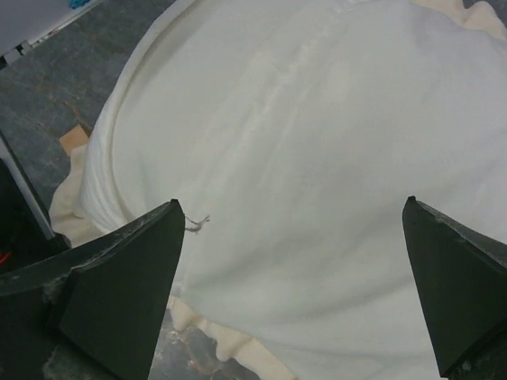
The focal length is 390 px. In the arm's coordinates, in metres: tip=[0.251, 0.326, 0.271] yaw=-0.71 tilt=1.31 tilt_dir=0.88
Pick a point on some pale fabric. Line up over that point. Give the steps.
Pale fabric: pixel (310, 104)
Where the gripper would land: (309, 251)
Offset right in the picture: about 0.004 m
Offset up in the picture: about 0.076 m
Picture right, in the arm's axes = (cos(yaw), sin(yaw)) = (cos(-0.71), sin(-0.71)) = (0.758, -0.652)
Picture up, in the arm's axes = (-sin(yaw), cos(yaw)) = (0.652, 0.758)
Move = offset right * picture right + offset up * picture up = 0.004 * (0.758, -0.652) + 0.076 * (0.652, 0.758) = (0.053, 0.055) m
Target = tip + move = (0.251, 0.326) + (0.053, 0.055) = (0.304, 0.381) m
Distance to move = sqrt(0.053^2 + 0.055^2) = 0.076 m
Lined up to begin with (within 0.02 m)? 0.076 >= 0.02, so no
